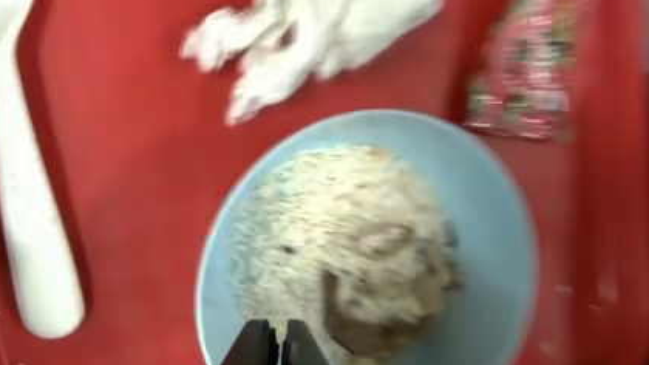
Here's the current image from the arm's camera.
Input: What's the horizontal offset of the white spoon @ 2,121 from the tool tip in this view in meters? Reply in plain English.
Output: With respect to the gripper tips, the lateral displacement of the white spoon @ 2,121 is 0.092 m to the left.
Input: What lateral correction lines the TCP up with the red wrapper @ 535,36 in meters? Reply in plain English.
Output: Laterally, the red wrapper @ 535,36 lies away from the gripper tips by 0.110 m to the right.
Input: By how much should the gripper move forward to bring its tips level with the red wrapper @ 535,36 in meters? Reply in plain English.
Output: The along-axis distance from the fingertips to the red wrapper @ 535,36 works out to 0.146 m.
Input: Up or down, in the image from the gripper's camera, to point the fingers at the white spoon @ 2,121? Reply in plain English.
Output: In this camera frame, the fingers aim at the white spoon @ 2,121 once they move up.
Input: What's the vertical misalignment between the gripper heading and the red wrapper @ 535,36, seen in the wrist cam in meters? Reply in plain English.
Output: To bring the jaws onto the red wrapper @ 535,36 vertically in the wrist view, the gripper should travel 0.029 m up.
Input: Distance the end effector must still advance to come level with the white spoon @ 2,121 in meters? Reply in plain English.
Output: The remaining forward travel before the fingers are even with the white spoon @ 2,121 is 0.086 m.
